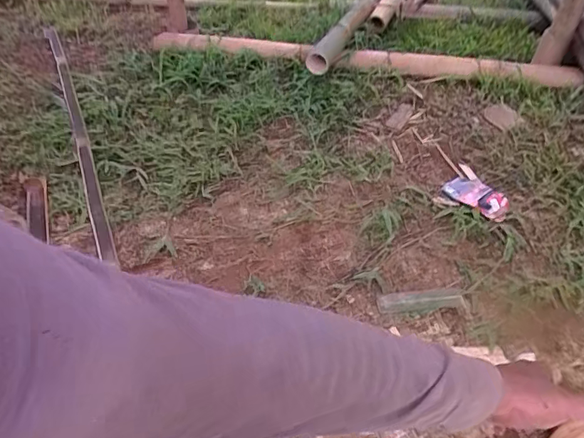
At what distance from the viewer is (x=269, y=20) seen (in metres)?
1.831

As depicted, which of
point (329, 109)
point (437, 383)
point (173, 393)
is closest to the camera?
point (173, 393)

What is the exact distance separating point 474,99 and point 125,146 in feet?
3.067

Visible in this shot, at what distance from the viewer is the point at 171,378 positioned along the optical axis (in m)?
0.226

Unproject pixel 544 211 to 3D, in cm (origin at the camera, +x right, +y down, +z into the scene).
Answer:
(50.6, -1.4, 93.1)

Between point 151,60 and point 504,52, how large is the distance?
1.154 m

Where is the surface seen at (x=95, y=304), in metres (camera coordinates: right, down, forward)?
(-0.086, 0.037, 0.203)

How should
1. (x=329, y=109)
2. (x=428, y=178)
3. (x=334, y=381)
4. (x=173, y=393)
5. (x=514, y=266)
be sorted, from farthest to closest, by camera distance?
(x=329, y=109)
(x=428, y=178)
(x=514, y=266)
(x=334, y=381)
(x=173, y=393)

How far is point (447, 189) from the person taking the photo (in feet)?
3.125

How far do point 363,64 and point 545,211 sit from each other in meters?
0.706

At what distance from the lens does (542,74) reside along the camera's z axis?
1336mm

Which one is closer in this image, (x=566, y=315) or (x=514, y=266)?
(x=566, y=315)

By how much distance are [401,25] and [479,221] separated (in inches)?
39.60

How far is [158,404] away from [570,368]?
67.8 centimetres

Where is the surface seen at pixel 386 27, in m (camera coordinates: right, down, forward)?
(0.321, -0.654, 1.581)

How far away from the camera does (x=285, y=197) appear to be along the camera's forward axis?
37.35 inches

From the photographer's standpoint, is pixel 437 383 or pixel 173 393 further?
pixel 437 383

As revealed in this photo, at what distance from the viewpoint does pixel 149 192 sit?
96.1cm

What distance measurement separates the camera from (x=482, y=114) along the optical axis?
1.226m

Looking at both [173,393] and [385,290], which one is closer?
[173,393]

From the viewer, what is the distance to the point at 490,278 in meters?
0.793

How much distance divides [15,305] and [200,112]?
3.654ft

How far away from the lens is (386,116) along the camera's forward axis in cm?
123.6
